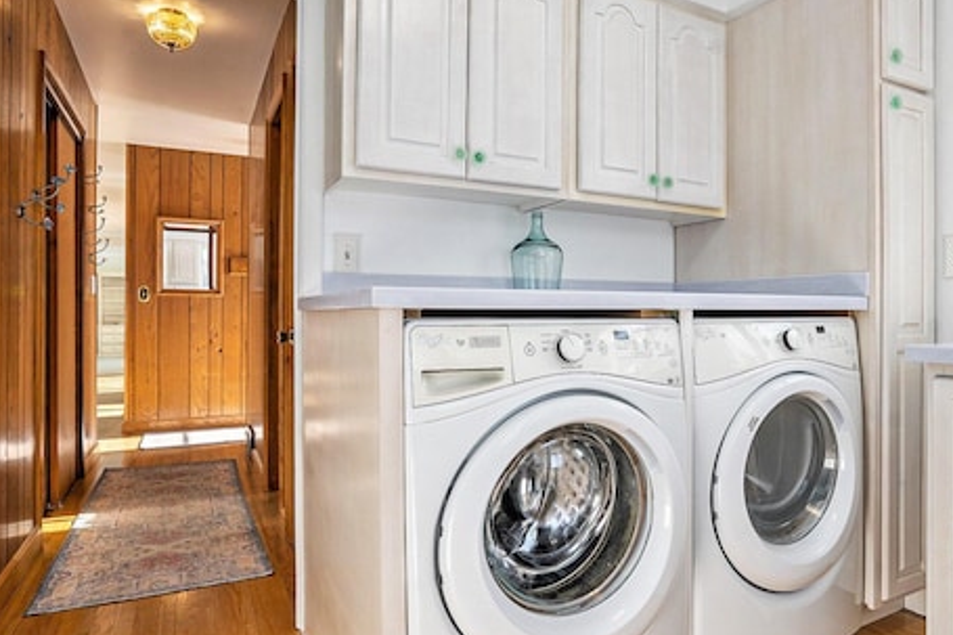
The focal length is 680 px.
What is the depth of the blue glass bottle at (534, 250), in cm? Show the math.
Edge pixels: (536, 209), (536, 289)
Real size ≈ 26.3 cm
Apparent size = 289 - 209 = 80 px
Distance = focal length · real size / apparent size = 680 · 26.3 / 80 = 223.6 cm
